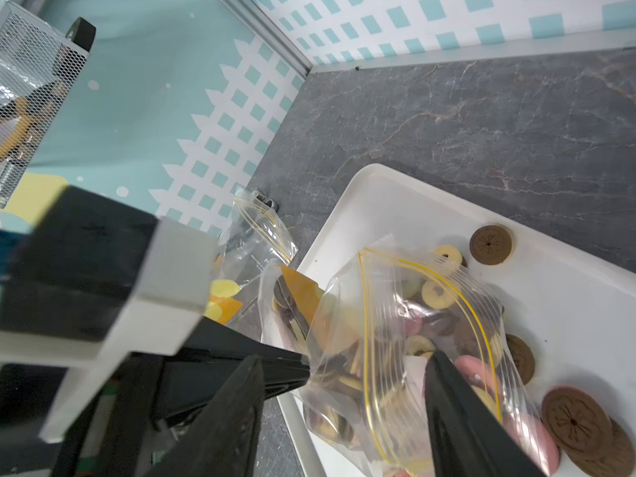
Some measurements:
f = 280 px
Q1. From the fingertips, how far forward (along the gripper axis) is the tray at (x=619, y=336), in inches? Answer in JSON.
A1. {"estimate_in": 2.2}

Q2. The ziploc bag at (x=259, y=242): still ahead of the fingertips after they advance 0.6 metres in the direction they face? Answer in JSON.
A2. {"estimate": false}

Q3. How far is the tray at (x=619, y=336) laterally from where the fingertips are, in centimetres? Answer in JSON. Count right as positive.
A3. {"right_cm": 16.3}

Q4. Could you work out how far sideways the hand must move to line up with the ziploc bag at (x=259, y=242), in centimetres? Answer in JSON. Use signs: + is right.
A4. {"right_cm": -12.7}

